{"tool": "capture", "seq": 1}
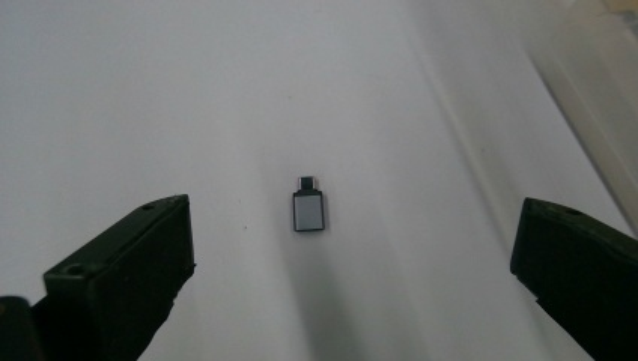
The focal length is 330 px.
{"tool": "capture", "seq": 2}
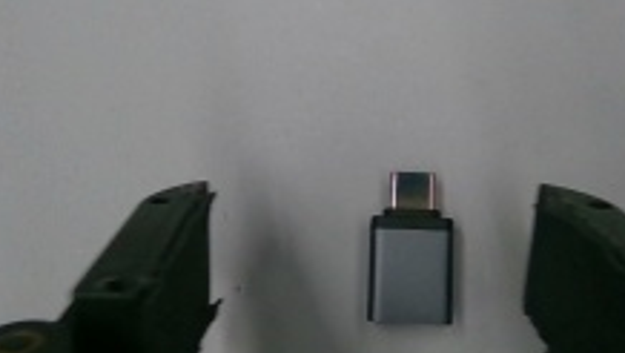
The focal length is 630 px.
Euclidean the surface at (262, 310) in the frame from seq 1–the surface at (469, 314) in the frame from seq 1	94 millimetres
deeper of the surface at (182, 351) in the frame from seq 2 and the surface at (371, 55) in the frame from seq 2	The surface at (371, 55) in the frame from seq 2
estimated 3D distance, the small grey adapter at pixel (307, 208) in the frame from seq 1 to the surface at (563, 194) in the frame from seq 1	127 millimetres
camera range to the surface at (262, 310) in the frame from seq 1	150 millimetres
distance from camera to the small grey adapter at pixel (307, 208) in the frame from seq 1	157 millimetres
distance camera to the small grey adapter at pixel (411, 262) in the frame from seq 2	110 millimetres
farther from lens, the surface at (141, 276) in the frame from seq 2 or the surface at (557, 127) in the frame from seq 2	The surface at (557, 127) in the frame from seq 2
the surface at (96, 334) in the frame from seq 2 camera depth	64 millimetres
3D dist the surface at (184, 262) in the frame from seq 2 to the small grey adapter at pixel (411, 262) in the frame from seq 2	46 millimetres
